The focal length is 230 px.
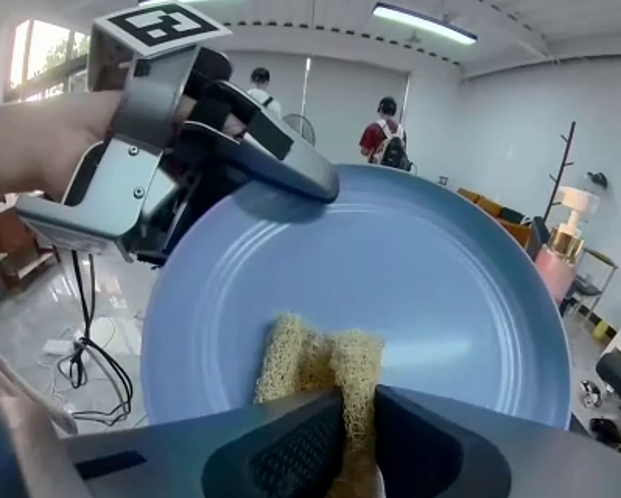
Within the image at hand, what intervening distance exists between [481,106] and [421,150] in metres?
1.290

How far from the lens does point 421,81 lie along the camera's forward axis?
10.976ft

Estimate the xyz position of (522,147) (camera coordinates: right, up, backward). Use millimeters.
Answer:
(2655, 1439, -2192)

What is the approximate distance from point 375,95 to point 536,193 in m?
2.937

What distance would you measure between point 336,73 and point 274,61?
40.11 inches

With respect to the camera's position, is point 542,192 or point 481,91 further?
point 481,91

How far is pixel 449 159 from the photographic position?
12.247 ft

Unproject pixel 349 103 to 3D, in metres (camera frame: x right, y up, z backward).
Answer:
(0.560, 2.455, -3.632)

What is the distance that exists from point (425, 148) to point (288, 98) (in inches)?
99.08

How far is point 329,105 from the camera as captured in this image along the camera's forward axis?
3.653 m

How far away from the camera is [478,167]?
302.2cm

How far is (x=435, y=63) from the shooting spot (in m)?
3.177

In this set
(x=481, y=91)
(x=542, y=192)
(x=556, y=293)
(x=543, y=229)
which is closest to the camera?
(x=556, y=293)

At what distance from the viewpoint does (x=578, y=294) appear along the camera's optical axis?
102.4 cm

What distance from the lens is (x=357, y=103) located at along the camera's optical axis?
11.895 ft

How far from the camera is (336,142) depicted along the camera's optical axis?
3914 mm

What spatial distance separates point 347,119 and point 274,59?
5.082 ft

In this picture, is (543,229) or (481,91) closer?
(543,229)

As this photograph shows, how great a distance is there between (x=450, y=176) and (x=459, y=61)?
6.949 ft

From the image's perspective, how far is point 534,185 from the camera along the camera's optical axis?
203.3cm

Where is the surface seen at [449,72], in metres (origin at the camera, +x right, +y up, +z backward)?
(2.261, 3.246, -3.219)

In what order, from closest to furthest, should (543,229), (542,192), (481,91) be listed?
(543,229), (542,192), (481,91)
